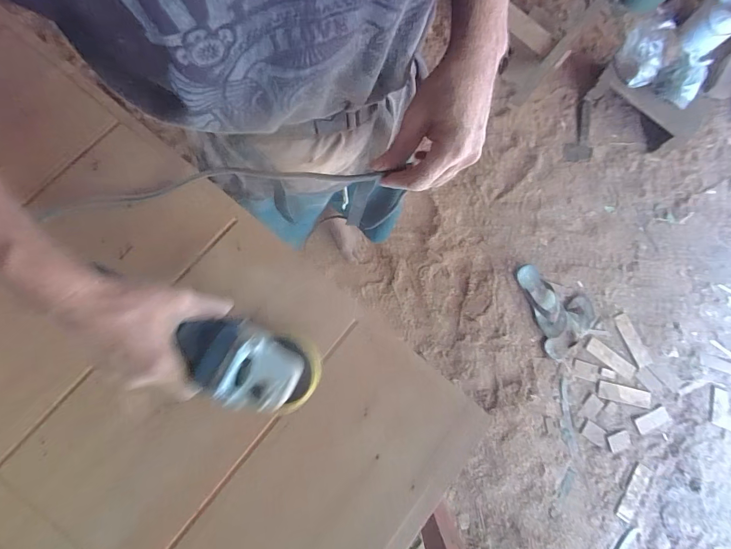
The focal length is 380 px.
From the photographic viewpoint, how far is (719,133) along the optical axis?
1.459 m

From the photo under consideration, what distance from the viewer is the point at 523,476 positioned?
115.0 centimetres

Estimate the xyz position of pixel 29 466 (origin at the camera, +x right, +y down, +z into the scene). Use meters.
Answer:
(-0.370, 0.212, 0.418)

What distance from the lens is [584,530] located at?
1.131m

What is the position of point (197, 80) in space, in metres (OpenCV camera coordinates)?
(-0.111, -0.128, 0.251)

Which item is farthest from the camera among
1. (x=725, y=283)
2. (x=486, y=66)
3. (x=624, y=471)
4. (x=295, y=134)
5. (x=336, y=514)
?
(x=725, y=283)

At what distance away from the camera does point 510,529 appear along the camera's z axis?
3.648ft

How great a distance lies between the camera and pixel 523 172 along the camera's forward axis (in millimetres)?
1389

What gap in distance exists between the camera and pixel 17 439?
1.384ft

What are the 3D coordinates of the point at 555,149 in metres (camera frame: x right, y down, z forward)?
(0.705, -0.460, 1.405)

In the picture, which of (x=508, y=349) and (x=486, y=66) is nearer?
(x=486, y=66)

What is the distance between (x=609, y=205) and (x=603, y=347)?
529 millimetres

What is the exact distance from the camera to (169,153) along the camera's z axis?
1.637ft

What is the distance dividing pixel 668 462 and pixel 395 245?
1086 mm

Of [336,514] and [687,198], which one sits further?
[687,198]

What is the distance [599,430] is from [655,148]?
1.028 metres

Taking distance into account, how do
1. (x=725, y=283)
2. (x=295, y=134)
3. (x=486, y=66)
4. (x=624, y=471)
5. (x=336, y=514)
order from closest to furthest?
(x=486, y=66) → (x=295, y=134) → (x=336, y=514) → (x=624, y=471) → (x=725, y=283)

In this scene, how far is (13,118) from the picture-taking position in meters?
0.468

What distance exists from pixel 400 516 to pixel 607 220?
1.361m

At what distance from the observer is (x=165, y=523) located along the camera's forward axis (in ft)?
1.402

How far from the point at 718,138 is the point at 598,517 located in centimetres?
144.7

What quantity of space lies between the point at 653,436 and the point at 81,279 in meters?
1.524
